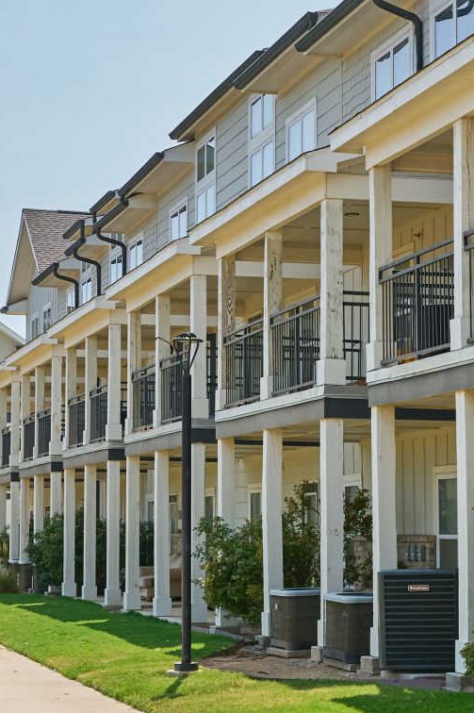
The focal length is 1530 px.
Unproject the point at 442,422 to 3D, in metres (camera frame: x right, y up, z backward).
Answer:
(2.60, -0.84, -19.41)

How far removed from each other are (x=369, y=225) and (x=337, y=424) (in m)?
2.62

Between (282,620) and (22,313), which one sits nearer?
(282,620)

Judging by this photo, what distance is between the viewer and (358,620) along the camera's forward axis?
1815cm

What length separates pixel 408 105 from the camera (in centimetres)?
1641

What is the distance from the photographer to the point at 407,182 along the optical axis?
19.3m

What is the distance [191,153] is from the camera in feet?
100

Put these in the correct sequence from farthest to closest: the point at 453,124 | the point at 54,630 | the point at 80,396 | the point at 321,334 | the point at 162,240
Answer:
the point at 80,396 → the point at 162,240 → the point at 54,630 → the point at 321,334 → the point at 453,124

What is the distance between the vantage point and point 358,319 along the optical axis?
80.2ft

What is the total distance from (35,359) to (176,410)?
14.2 metres

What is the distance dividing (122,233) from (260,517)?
51.6 feet

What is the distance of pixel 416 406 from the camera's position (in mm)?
18399

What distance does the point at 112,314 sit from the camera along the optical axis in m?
32.0

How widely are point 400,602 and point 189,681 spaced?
2.48 meters

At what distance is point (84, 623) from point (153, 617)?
4.55 ft

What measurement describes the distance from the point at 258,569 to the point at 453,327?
22.4ft

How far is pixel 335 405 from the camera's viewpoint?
1927 centimetres

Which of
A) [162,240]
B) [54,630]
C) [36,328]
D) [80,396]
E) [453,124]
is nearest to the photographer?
[453,124]

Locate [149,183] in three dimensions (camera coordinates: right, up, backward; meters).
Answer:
(-1.86, 3.68, -32.68)

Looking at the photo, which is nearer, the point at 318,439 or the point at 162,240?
the point at 318,439

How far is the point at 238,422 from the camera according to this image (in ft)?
74.1

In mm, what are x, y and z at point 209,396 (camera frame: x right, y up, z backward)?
(-453, -665, -25453)

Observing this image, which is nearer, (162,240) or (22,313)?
(162,240)
